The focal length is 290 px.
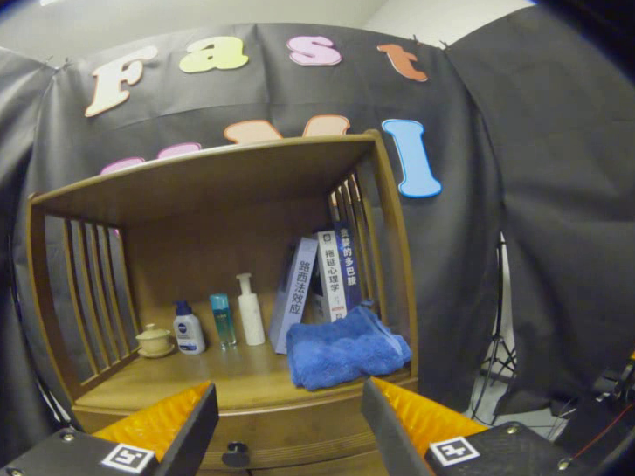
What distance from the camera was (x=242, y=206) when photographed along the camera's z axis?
2.225ft

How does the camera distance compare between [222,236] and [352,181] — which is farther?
[222,236]

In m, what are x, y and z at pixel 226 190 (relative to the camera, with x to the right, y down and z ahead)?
(-0.171, -0.108, 0.527)

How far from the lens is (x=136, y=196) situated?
0.421 meters

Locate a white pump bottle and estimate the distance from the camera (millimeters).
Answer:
[250,309], 587 millimeters

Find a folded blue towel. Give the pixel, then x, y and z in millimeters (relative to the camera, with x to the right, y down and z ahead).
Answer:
[345, 351], at (40, 170, 350)

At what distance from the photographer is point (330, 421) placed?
0.304 meters

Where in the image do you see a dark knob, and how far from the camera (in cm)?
[236, 454], 25.2 cm

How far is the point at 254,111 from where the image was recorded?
0.759 metres

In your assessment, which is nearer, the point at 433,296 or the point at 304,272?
the point at 304,272

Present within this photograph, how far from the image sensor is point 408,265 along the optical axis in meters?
0.362

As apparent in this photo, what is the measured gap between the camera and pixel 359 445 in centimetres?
30.4

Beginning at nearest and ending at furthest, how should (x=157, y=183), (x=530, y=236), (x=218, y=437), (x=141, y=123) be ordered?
(x=218, y=437) < (x=157, y=183) < (x=141, y=123) < (x=530, y=236)

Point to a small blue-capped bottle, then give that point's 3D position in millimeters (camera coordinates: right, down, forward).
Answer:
(186, 329), at (-277, 218, 532)

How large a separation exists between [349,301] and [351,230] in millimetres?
157

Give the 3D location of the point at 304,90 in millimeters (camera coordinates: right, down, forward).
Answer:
(-28, -552, 811)

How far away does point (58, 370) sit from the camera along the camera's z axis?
0.245 meters

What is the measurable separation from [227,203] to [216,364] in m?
0.400

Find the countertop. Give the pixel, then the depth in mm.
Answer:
(245, 379), 393 mm

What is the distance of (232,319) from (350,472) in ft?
1.549

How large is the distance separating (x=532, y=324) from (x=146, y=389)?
1.240 m

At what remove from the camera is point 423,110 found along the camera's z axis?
2.978ft

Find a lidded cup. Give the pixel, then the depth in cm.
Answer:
(155, 341), 50.3 cm
